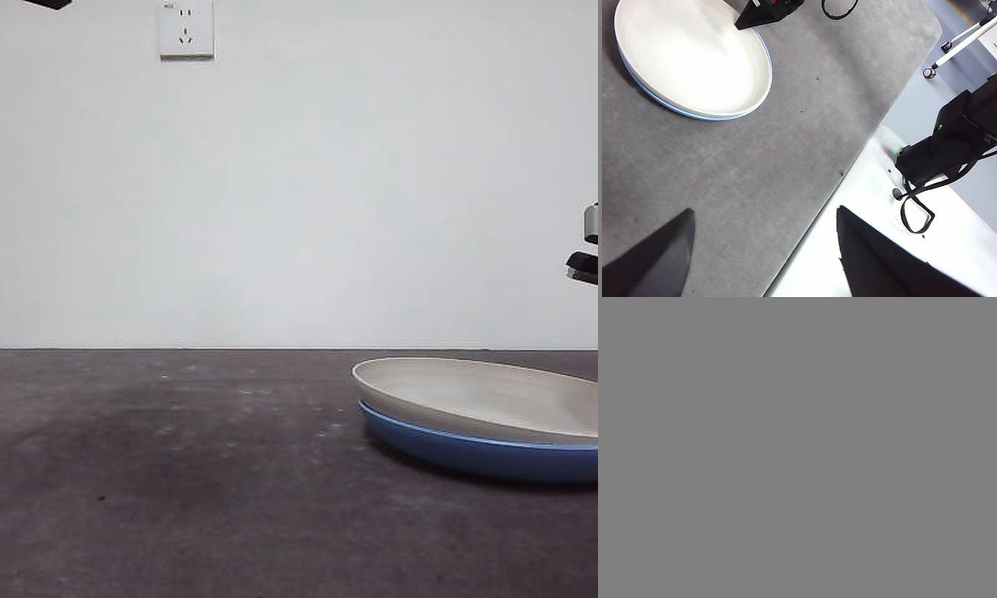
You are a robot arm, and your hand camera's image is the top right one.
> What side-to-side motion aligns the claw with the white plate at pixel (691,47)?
Left 101 mm.
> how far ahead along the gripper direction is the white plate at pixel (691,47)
354 mm.
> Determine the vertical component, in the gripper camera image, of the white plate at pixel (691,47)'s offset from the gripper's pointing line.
Up 25 mm.
